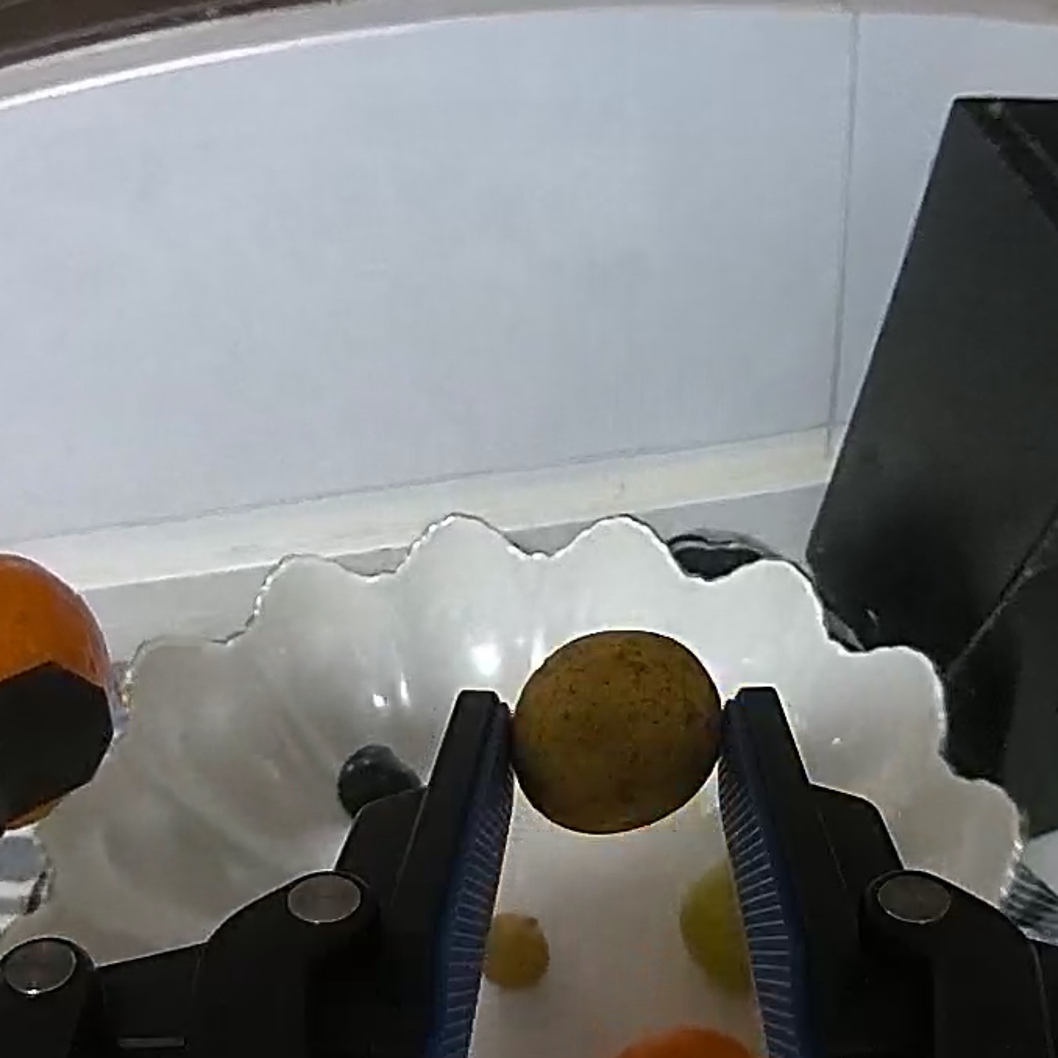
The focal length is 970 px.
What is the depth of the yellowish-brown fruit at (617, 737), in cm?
12.2
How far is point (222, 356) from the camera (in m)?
0.348
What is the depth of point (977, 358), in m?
0.254
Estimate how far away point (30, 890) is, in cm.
28.1
